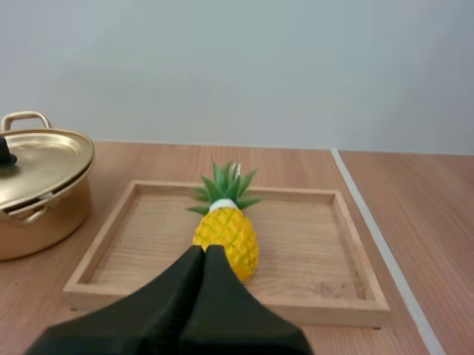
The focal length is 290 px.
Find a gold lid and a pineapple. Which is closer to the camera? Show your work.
Gold lid: pixel (52, 155), depth ~ 31.2 cm
Pineapple: pixel (224, 225), depth ~ 23.5 cm
Compare the depths: 23.5 < 31.2
Closer to the camera: pineapple
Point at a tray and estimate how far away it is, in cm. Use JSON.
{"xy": [315, 277], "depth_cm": 26.4}
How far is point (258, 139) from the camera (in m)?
0.485
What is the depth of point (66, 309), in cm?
24.0
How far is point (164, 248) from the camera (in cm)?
28.7
